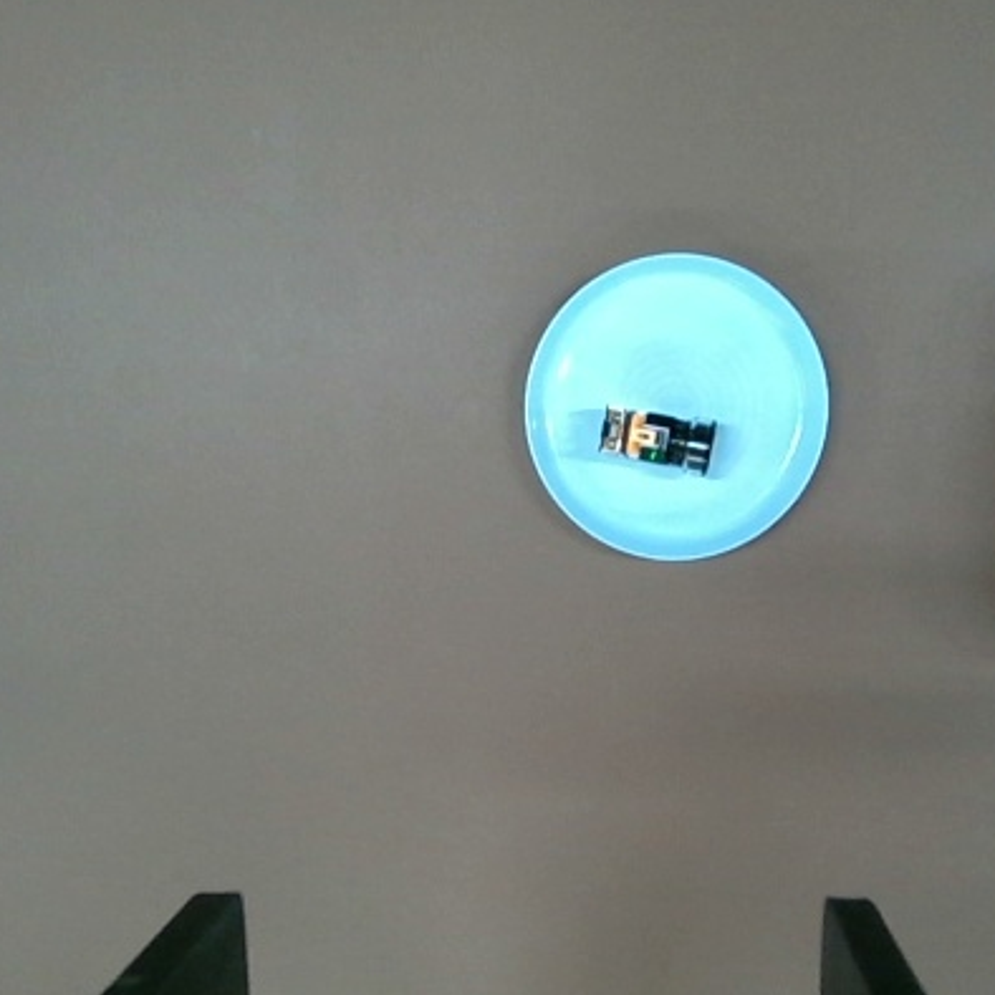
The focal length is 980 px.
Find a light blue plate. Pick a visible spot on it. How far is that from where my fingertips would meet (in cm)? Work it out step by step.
Where the fingertips would meet: pixel (534, 951), depth: about 16.4 cm
Light blue plate: pixel (685, 337), depth: about 60.5 cm
Ahead = object depth - fingertip depth = 60.5 - 16.4 = 44.1 cm
Right of the fingertips: about 6.6 cm
Down from the fingertips: about -21.3 cm
Straight-line distance = sqrt(ahead^2 + right^2 + down^2) = sqrt(44.1^2 + 6.6^2 + (-21.3)^2) = 49.4 cm
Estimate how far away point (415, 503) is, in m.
0.63
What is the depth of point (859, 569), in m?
0.63
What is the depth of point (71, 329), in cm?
61.9
